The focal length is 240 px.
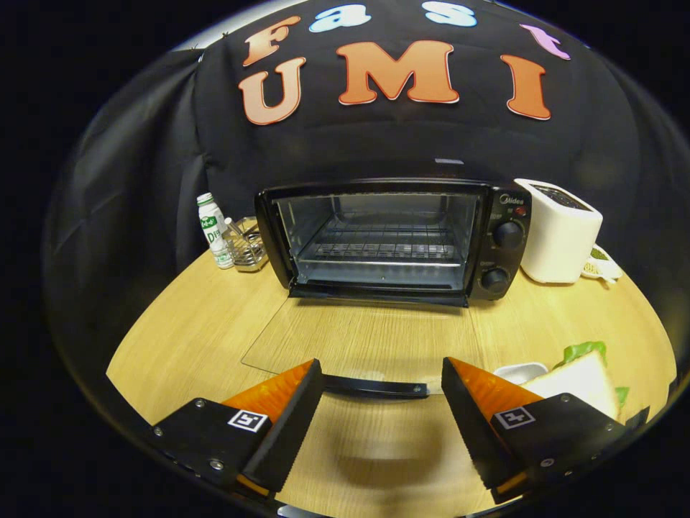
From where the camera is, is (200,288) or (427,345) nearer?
(427,345)

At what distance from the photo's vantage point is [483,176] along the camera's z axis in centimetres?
23.5

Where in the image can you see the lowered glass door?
[359, 338]

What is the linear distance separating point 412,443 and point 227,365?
0.875ft

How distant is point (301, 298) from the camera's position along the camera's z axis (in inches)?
14.91

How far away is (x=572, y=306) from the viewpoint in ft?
0.790

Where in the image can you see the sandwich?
(585, 381)

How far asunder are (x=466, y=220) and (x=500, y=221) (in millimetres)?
57

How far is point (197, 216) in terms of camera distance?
87.5cm

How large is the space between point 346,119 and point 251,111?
0.369 m

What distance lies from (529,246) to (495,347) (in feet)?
0.757

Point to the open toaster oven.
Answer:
(391, 241)

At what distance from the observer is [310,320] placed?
33.4 centimetres

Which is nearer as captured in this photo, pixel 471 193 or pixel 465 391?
pixel 465 391

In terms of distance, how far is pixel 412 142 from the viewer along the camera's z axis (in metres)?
0.573

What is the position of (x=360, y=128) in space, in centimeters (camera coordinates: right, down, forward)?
(2.9, -43.8, 59.1)

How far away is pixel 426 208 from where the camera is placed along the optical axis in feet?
1.494

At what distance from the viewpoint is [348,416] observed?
0.649ft

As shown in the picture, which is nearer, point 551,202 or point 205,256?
point 551,202

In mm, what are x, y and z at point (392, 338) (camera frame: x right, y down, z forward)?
(59, 118, 283)
